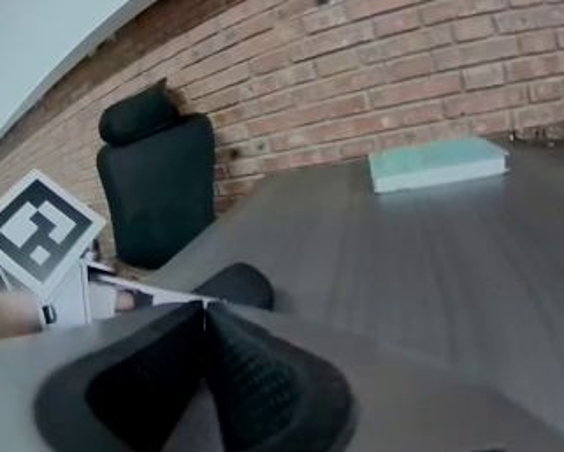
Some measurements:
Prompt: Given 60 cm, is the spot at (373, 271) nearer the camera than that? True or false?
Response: True

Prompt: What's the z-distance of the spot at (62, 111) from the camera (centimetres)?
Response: About 97.2 cm

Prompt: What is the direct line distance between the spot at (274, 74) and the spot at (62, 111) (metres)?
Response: About 1.169 m

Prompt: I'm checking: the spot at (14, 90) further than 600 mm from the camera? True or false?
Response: True

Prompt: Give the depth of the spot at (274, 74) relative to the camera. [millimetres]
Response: About 676 mm

